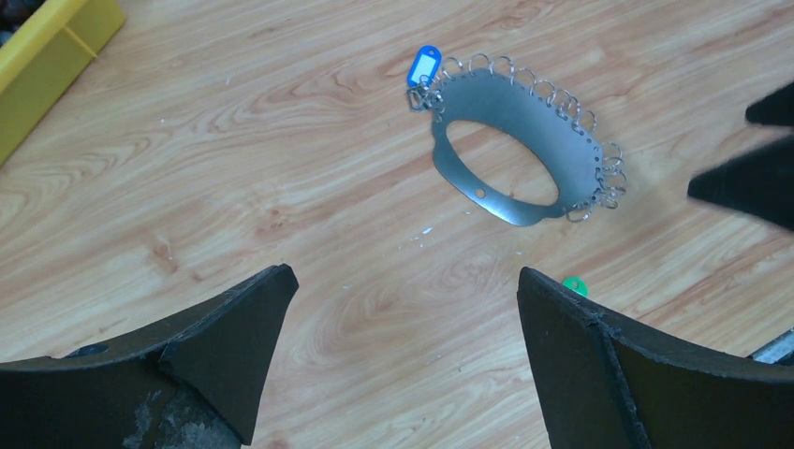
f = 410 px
### How far should you strafe to line up with the blue tag at (x=428, y=56)?
Just about 2.2cm to the right.

### fingertips to the blue tag at (x=428, y=56), forward component along the tool axis only?
27.2cm in the pointing direction.

